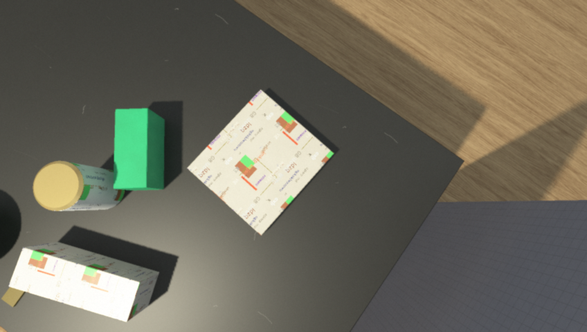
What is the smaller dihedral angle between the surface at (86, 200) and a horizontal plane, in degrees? 90
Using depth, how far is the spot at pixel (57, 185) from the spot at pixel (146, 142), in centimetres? 12.5
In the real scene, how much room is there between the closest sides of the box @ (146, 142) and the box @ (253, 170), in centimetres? 4.6
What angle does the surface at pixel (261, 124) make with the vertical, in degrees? 90
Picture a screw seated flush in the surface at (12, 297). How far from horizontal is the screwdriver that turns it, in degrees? 90
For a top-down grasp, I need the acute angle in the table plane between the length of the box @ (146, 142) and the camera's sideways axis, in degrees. 88
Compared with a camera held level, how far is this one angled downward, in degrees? 84
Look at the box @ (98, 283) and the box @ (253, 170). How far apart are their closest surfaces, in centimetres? 15.6
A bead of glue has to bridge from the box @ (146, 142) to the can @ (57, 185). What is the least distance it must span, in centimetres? 1.4
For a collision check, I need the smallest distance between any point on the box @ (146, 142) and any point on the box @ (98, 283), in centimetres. 11.4
